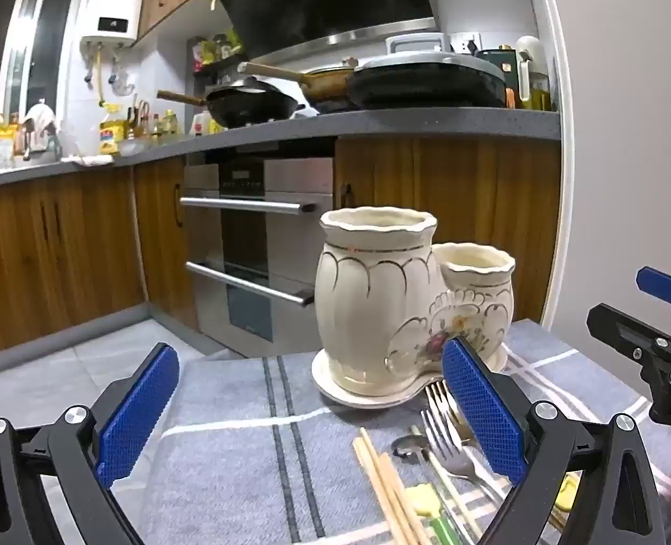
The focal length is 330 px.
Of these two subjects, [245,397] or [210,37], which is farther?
[210,37]

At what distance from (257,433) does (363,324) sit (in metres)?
0.12

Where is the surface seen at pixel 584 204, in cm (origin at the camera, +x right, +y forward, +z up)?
(31.8, 32.2, 7.9)

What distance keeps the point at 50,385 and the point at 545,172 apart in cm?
156.2

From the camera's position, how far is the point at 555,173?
0.41 m

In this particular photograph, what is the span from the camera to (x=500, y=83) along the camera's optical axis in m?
0.50

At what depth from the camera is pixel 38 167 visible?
2.673ft

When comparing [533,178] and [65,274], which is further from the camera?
[65,274]

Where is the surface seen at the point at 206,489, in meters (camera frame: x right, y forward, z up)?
(-0.080, 0.168, -0.143)

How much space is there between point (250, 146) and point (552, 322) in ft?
2.76

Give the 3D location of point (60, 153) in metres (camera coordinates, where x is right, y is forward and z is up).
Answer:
(-1.395, 1.149, 0.588)

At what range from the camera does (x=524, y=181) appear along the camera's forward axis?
0.45m

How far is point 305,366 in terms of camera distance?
0.31 m

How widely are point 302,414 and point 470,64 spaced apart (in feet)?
1.89

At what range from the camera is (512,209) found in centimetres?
47.5

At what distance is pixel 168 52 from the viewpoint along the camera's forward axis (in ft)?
4.58

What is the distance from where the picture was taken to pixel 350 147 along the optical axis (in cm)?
61.2

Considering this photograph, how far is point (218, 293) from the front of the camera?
99.7 cm

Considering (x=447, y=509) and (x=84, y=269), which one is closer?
(x=447, y=509)

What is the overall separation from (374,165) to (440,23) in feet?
2.55

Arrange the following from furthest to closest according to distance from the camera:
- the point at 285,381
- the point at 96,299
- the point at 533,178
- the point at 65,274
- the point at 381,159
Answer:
the point at 96,299 → the point at 65,274 → the point at 381,159 → the point at 533,178 → the point at 285,381

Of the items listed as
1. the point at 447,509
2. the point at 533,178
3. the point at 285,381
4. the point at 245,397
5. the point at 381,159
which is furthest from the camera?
the point at 381,159

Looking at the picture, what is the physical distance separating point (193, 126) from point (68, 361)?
1331 mm
